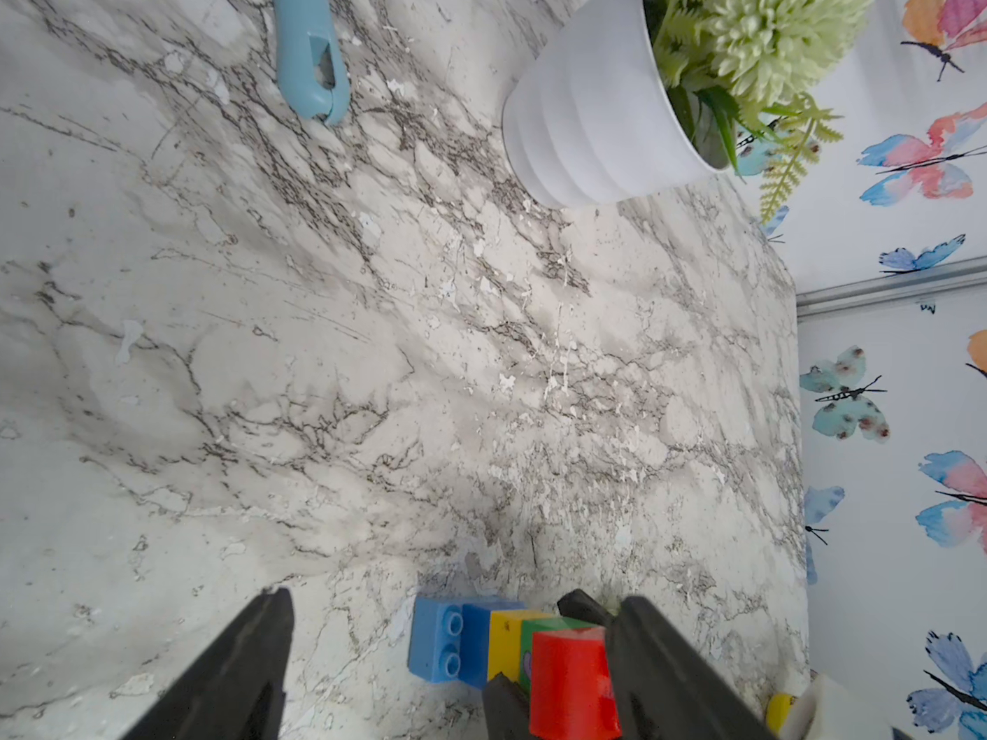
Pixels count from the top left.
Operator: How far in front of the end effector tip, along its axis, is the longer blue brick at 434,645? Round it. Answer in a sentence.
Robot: To be level with the longer blue brick at 434,645, the gripper must still advance 0.08 meters.
